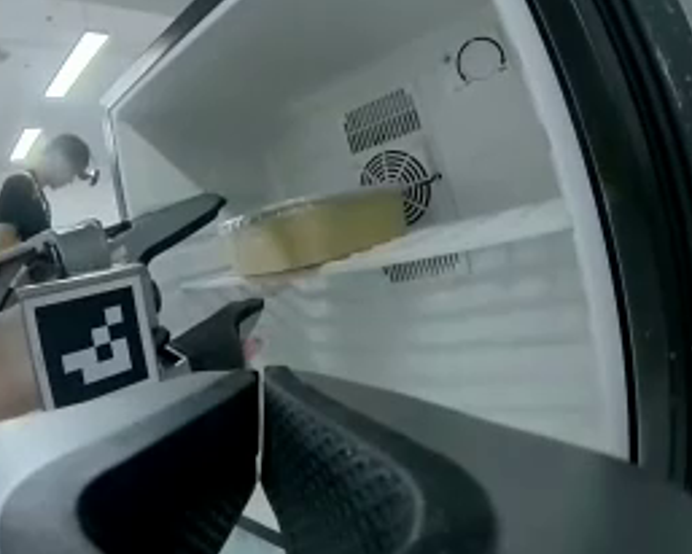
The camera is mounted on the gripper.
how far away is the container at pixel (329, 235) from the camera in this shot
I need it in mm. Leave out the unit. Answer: 280
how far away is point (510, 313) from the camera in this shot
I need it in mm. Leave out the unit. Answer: 388
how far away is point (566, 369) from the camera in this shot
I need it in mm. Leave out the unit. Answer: 369
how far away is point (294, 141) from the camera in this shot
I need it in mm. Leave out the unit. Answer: 471
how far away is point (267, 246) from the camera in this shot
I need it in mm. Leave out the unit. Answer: 284
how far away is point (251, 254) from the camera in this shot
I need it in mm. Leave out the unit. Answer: 294
